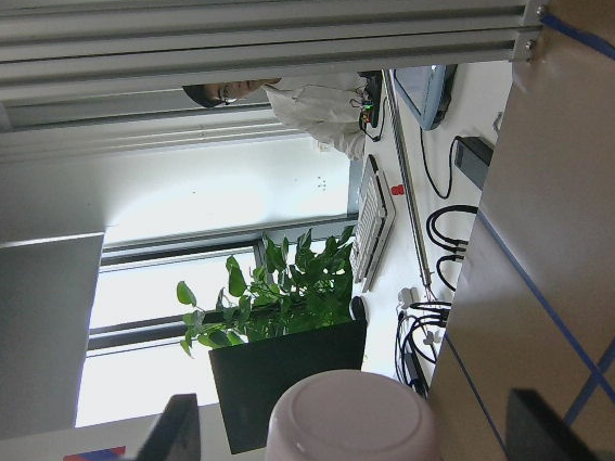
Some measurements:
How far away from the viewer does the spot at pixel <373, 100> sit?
118.5 cm or so.
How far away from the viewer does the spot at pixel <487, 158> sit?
68.2 cm or so.
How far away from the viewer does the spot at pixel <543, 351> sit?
52.3 cm or so.
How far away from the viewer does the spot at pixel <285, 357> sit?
102.3 cm or so.
